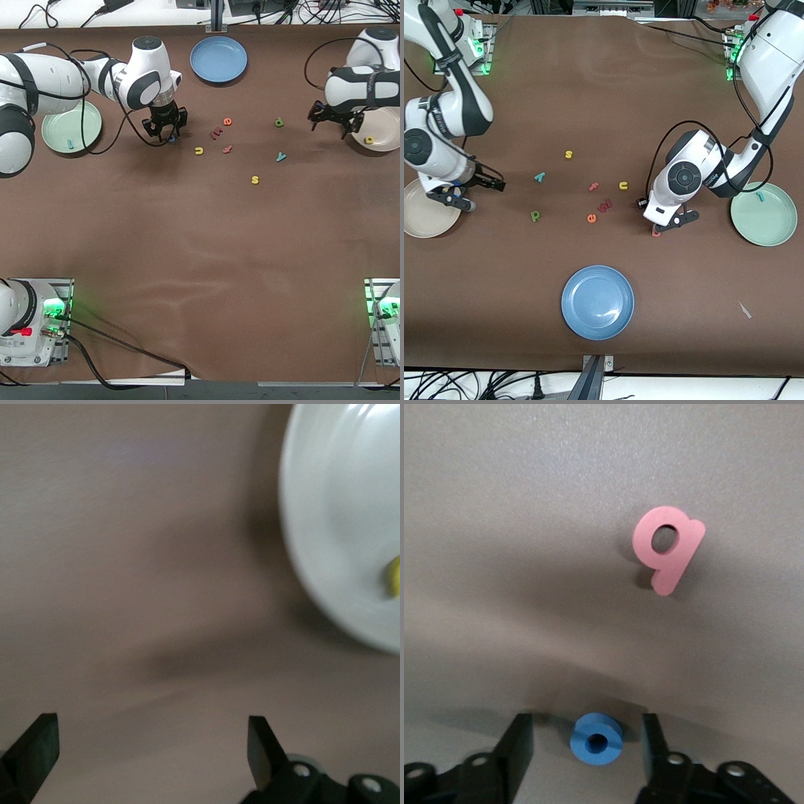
Query: depth of the beige plate seen at (350, 504)
Report lengths in mm. Roughly is fine.
Result: 184
Query: depth of pixel (17, 703)
Report lengths in mm. Roughly is fine.
Result: 214
Query: depth of pixel (215, 673)
Report lengths in mm. Roughly is fine.
Result: 215
Query: depth of pixel (2, 471)
Report lengths in mm. Roughly is fine.
Result: 172
Query: depth of pixel (379, 777)
Report lengths in mm. Roughly is fine.
Result: 102
